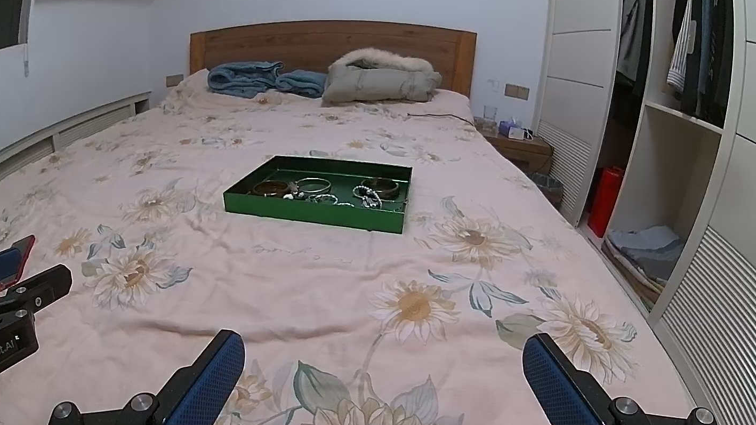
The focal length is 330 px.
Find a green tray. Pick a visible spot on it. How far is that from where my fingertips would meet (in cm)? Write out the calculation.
Where the fingertips would meet: at (386, 327), depth ~ 12.9 cm
Green tray: at (345, 175), depth ~ 68.1 cm
Forward = object depth - fingertip depth = 68.1 - 12.9 = 55.2 cm
Right of the fingertips ~ -8.1 cm
Down from the fingertips ~ -16.6 cm
Distance = sqrt(forward**2 + right**2 + down**2) = sqrt(55.2**2 + (-8.1)**2 + (-16.6)**2) = 58.2 cm
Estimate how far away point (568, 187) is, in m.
1.548
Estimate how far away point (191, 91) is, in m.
1.500
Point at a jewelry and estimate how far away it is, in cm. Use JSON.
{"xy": [386, 189], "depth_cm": 62.9}
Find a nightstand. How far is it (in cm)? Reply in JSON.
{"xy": [531, 155], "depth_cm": 166.7}
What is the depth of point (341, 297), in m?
0.356
